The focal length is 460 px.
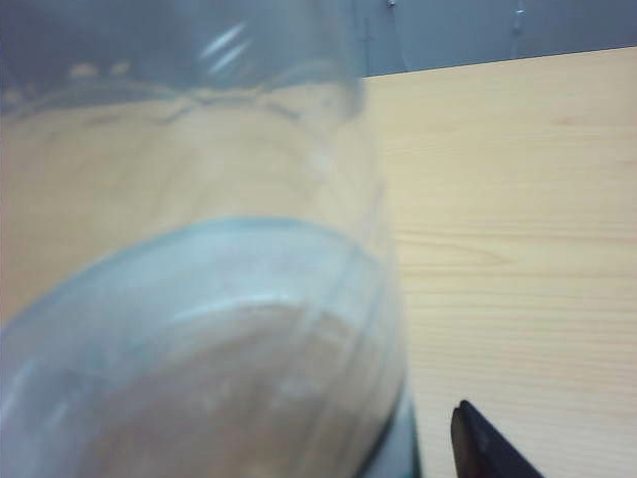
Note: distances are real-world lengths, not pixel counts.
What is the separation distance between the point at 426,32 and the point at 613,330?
1.573 metres

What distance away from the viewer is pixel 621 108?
374 millimetres

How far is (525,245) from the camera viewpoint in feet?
0.864

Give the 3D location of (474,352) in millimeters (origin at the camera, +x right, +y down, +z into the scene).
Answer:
(71, 52, 210)

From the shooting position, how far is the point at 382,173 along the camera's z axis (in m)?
0.369

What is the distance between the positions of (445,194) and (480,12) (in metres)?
1.419

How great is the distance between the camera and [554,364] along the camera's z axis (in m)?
0.197

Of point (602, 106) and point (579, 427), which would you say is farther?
point (602, 106)

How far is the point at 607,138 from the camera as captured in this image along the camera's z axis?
0.340m

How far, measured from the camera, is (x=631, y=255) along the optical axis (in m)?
0.239

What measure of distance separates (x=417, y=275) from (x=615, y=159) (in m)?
0.173

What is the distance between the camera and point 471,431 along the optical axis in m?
0.093

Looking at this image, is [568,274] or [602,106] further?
[602,106]

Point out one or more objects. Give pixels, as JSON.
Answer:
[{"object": "bottle", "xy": [190, 311]}]

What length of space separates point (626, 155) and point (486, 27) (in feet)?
4.542

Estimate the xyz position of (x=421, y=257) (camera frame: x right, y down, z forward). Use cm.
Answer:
(6.1, 1.1, 27.3)

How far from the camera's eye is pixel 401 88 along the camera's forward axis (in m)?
0.521

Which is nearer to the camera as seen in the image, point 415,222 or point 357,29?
point 415,222
